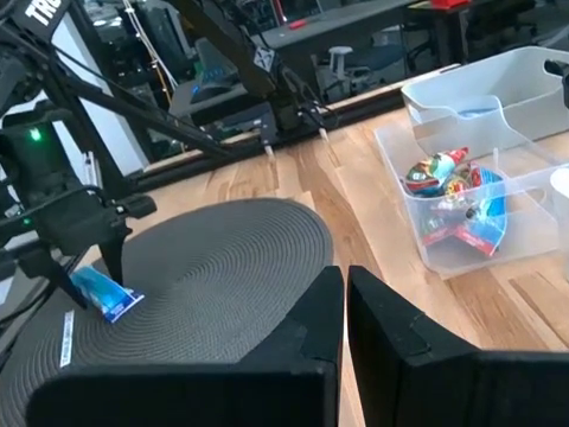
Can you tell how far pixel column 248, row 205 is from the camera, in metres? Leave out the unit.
0.566

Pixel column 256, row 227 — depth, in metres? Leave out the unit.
0.500

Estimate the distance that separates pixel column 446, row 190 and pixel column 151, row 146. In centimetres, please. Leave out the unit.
328.5

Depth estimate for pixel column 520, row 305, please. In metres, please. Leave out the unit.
0.272

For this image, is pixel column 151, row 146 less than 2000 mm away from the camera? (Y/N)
N.

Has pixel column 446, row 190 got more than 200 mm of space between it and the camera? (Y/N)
Y.

